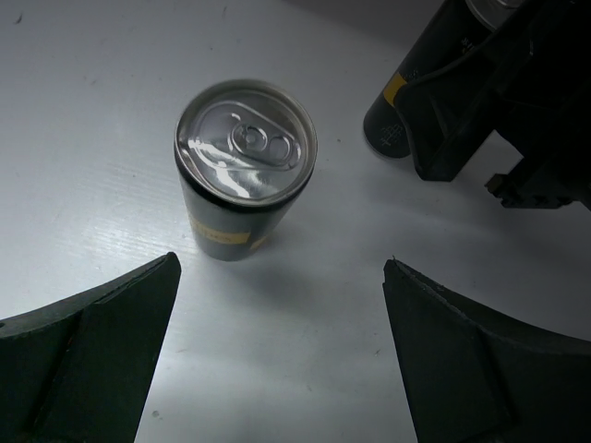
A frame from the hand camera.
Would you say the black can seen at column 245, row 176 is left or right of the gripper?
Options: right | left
left
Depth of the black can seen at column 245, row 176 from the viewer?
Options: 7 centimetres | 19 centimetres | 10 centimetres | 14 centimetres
14 centimetres
